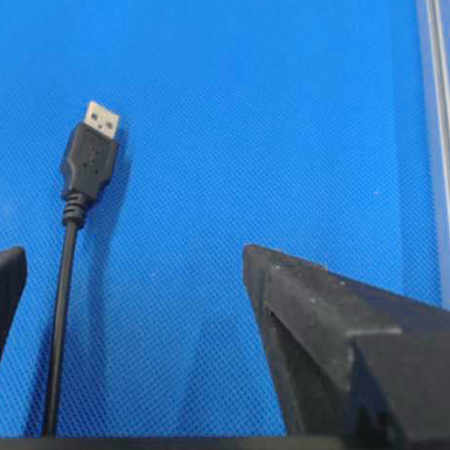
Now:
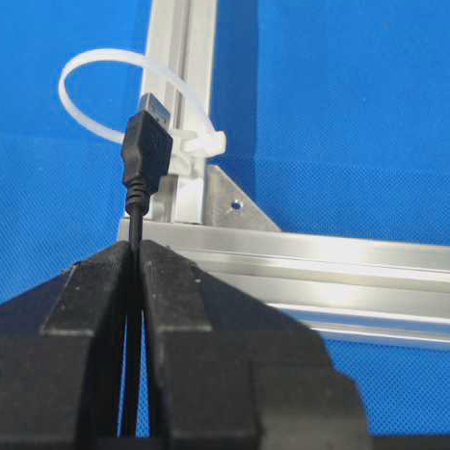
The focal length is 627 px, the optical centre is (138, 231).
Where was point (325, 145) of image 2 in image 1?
out of view
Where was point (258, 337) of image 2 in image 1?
on the gripper
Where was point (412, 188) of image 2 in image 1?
out of view
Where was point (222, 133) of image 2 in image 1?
out of view
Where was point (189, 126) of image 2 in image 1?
out of view
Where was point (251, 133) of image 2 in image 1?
out of view
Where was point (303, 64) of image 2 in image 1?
out of view
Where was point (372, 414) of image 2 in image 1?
out of view
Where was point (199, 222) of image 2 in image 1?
out of view
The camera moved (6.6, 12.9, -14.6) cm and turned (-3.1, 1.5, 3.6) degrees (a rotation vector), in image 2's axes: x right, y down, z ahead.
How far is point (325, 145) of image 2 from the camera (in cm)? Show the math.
Match in image 1: out of view, so can't triangulate
Estimated depth ≈ 27.7 cm
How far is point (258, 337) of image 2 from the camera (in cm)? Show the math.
Match in image 1: it moves with the camera, so can't triangulate
Estimated depth ≈ 8.2 cm
